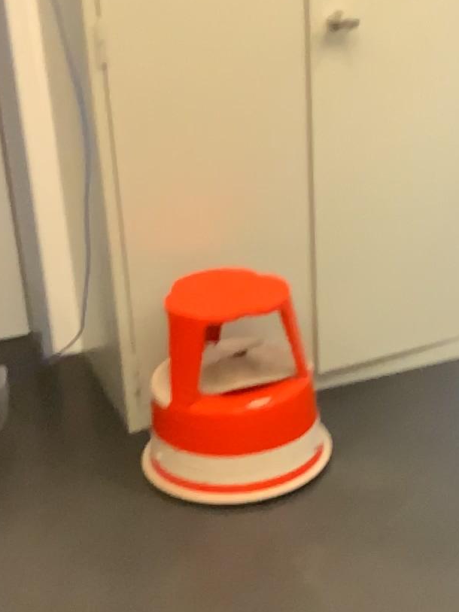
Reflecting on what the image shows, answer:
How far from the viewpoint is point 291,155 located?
2858 mm

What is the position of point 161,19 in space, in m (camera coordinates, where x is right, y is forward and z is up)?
(-0.15, 2.62, 0.62)

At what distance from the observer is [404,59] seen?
2.85m

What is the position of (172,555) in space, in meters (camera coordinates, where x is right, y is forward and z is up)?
(-0.12, 2.49, -0.52)

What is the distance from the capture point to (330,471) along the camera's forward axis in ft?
8.99

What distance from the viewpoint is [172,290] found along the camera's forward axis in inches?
103

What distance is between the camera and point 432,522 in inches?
99.3

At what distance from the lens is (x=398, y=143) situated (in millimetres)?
2933

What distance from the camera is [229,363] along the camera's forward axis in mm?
2700

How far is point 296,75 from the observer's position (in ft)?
9.11

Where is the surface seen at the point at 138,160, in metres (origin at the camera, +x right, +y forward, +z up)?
(-0.20, 2.73, 0.33)

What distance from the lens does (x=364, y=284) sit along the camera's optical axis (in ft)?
9.99
